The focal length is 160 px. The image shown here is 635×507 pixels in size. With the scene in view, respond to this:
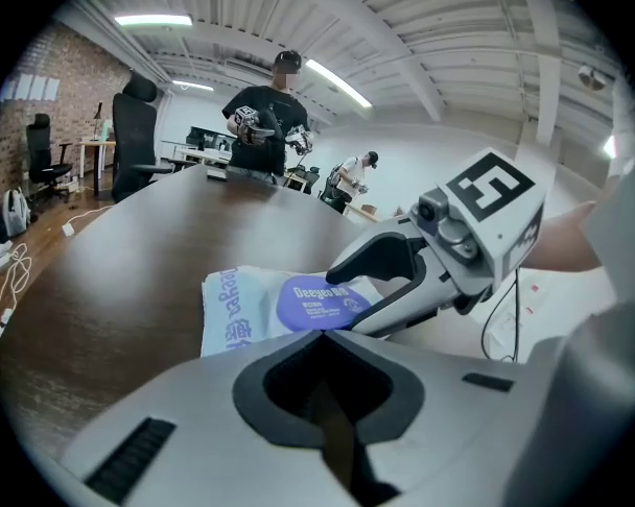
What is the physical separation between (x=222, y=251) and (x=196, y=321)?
0.11 meters

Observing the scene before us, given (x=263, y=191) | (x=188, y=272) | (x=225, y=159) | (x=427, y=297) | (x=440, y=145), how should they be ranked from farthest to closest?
(x=440, y=145) → (x=225, y=159) → (x=263, y=191) → (x=188, y=272) → (x=427, y=297)

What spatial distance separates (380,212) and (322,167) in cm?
255.7

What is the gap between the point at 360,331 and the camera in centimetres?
11.9

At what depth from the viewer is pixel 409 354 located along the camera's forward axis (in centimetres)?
6.9

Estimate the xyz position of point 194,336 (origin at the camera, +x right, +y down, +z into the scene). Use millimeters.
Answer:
(-95, 64, 96)

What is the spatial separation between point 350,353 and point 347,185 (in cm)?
246.1

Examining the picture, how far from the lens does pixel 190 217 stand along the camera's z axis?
230 mm

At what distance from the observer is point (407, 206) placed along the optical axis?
92.81 inches

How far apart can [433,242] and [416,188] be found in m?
2.80

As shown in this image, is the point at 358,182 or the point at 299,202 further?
the point at 358,182

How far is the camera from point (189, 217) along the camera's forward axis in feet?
0.75

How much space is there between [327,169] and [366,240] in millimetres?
4597

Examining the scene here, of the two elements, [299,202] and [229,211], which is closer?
[229,211]

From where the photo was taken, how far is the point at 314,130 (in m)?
4.72

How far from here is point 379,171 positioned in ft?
9.12

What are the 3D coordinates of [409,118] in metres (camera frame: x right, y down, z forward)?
(1.722, -2.535, 2.127)

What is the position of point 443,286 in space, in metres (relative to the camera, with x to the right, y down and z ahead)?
(0.093, 0.025, 0.098)

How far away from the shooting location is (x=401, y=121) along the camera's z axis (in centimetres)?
227.8

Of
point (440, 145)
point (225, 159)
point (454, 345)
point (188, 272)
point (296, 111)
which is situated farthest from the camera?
point (440, 145)

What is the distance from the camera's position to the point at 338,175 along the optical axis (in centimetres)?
226.4

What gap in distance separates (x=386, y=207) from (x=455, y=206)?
9.679 ft
